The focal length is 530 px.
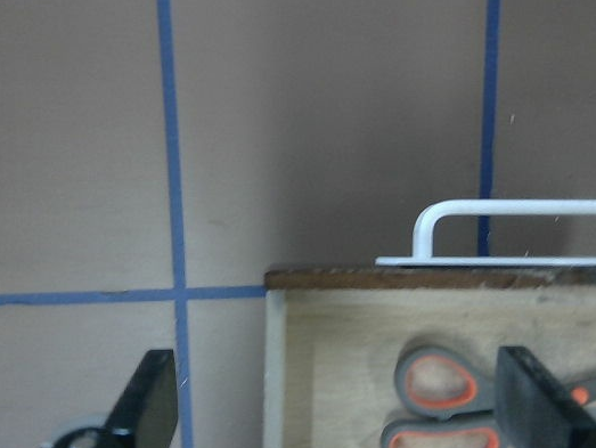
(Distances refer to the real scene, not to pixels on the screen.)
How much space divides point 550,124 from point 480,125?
0.053 metres

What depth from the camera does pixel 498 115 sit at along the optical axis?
40.1cm

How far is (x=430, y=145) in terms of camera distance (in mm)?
404

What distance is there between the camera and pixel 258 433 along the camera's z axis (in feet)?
1.436

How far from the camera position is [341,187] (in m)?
0.409

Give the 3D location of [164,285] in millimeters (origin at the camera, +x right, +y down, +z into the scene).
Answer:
(-105, 49, 420)

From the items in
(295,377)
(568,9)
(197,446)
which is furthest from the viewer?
(197,446)

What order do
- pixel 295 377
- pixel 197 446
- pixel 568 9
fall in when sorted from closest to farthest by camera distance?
pixel 295 377 → pixel 568 9 → pixel 197 446

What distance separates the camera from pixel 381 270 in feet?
0.835

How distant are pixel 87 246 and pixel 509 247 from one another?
0.330 m

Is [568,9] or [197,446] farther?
[197,446]

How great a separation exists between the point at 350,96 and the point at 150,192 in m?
0.168

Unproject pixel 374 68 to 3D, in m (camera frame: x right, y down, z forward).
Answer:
(0.057, -0.115, 0.396)

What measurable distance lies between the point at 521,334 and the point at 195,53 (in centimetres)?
29.5

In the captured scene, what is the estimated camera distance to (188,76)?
397 millimetres

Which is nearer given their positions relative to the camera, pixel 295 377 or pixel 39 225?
pixel 295 377

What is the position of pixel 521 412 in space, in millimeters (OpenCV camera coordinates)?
(53, 45, 127)

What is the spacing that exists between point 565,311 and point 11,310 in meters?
0.402

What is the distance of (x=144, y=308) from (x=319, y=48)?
0.794ft

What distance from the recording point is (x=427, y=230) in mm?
281

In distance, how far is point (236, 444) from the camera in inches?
17.30

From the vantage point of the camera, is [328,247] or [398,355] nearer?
[398,355]

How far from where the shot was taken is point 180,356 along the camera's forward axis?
0.428 meters
